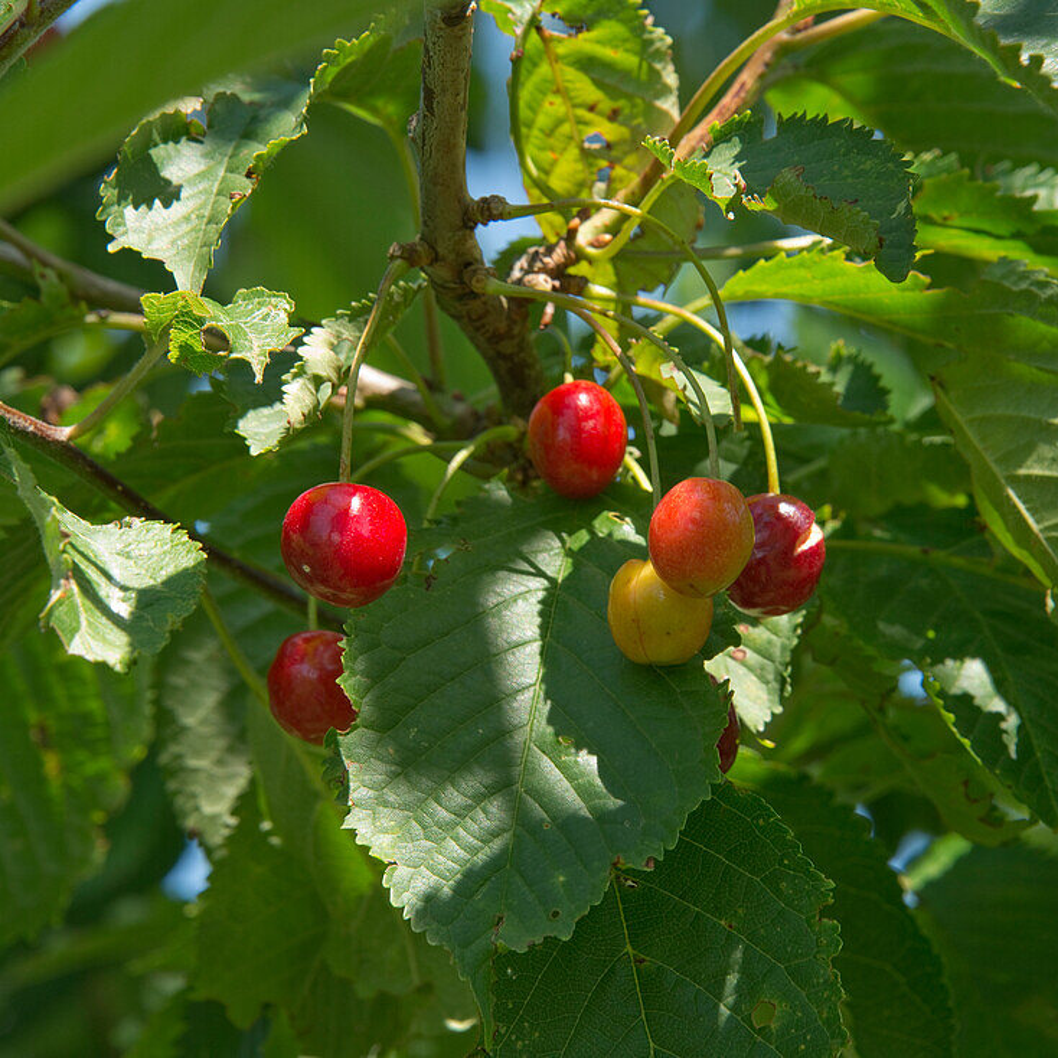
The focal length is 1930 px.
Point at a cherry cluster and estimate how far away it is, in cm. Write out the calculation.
Position in the image: (678, 539)
Opposite edges: (538, 404), (773, 616)
Apparent span = sqrt((773 - 538)^2 + (616 - 404)^2) = 316 px
Actual span ≈ 4.9 cm
Distance = focal length * actual span / apparent span = 1930 * 4.9 / 316 = 29.9 cm
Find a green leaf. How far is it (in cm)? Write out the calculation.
Position in the image: (513, 727)
Opposite edges: (508, 946), (522, 503)
Apparent span = sqrt((522 - 508)^2 + (946 - 503)^2) = 443 px
Actual span ≈ 6.8 cm
Distance = focal length * actual span / apparent span = 1930 * 6.8 / 443 = 29.6 cm
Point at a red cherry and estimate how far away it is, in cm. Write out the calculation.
Position in the image: (343, 542)
Opposite edges: (281, 521), (401, 562)
Apparent span = sqrt((401 - 281)^2 + (562 - 521)^2) = 127 px
Actual span ≈ 2.0 cm
Distance = focal length * actual span / apparent span = 1930 * 2.0 / 127 = 30.4 cm
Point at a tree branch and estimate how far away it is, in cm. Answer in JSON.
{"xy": [97, 476], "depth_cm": 32.4}
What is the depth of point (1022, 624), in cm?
36.1
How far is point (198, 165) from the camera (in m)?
0.334
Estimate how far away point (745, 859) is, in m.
0.304
